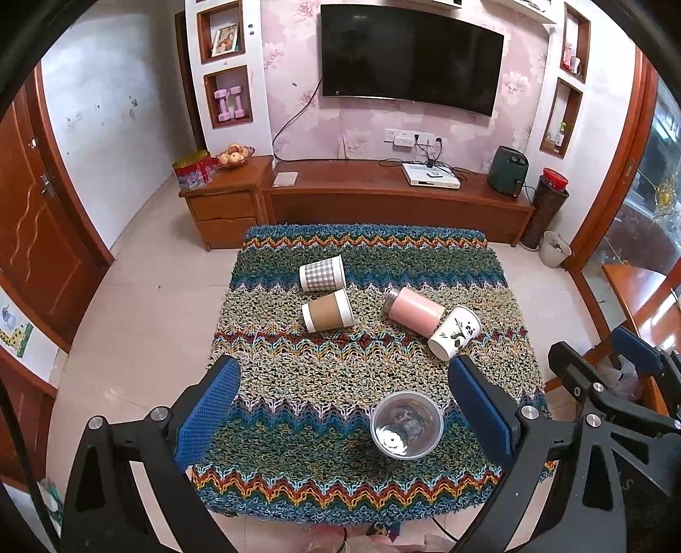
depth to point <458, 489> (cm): 29
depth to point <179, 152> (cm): 226
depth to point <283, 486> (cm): 30
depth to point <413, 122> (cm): 139
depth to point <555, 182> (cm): 119
